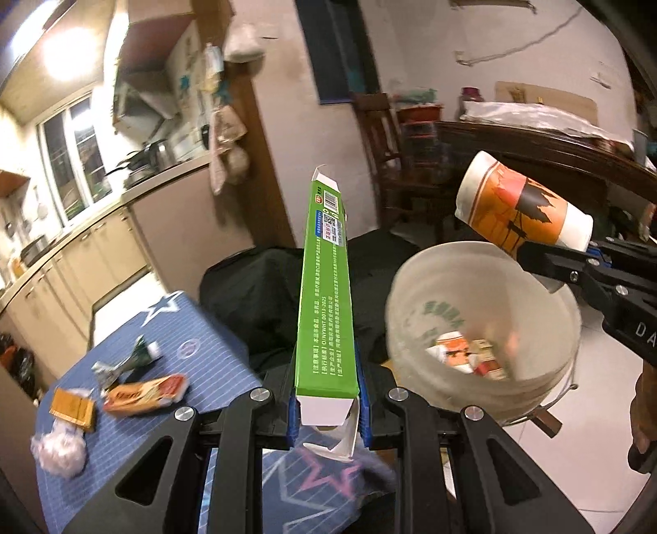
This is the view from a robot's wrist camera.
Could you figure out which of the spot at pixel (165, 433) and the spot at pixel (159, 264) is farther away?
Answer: spot at pixel (159, 264)
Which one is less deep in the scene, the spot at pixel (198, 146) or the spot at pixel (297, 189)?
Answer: spot at pixel (297, 189)
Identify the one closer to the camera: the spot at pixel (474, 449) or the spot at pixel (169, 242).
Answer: spot at pixel (474, 449)
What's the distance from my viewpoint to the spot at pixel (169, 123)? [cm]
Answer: 124.5
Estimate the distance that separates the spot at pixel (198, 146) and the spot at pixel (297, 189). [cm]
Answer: 77.2
